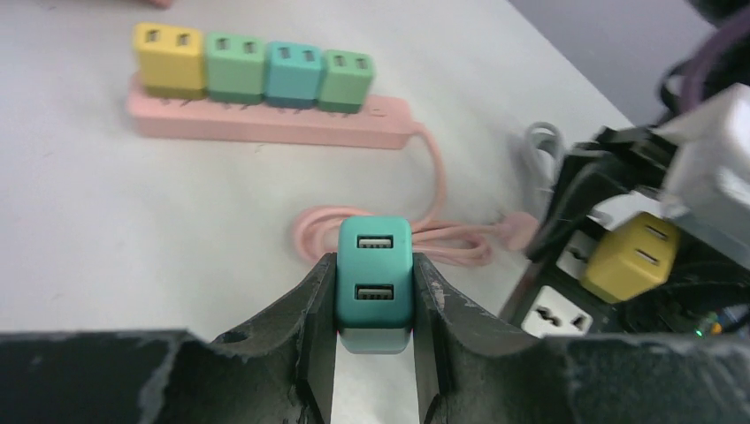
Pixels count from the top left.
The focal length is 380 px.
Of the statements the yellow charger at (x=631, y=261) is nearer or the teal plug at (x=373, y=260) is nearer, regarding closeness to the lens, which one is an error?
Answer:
the yellow charger is nearer
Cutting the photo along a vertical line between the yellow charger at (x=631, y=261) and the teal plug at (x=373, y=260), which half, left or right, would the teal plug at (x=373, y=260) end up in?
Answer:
left
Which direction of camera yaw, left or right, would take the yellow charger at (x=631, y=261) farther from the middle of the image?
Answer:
left
